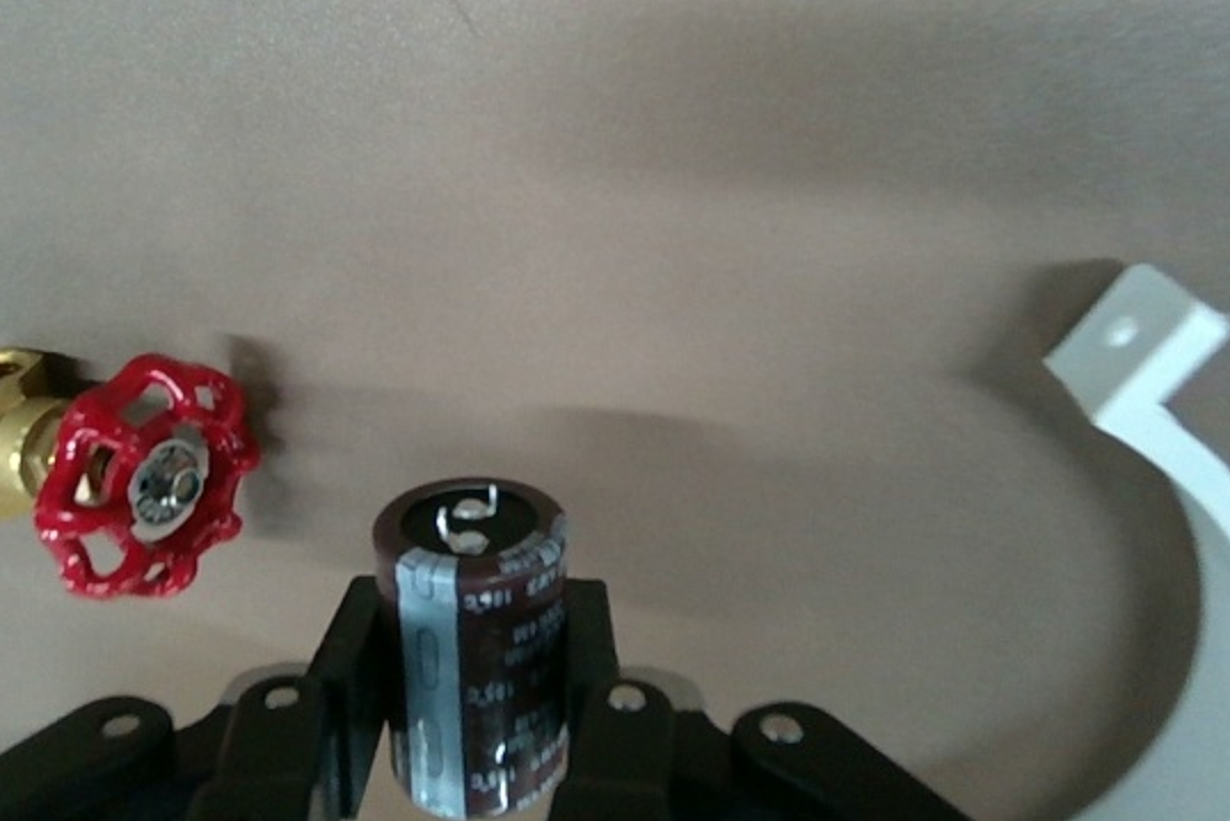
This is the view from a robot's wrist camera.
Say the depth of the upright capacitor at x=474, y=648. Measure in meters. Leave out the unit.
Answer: 0.127
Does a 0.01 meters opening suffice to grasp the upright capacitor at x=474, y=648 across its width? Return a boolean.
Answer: false
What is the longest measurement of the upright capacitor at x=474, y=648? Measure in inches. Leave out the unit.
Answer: 2.0
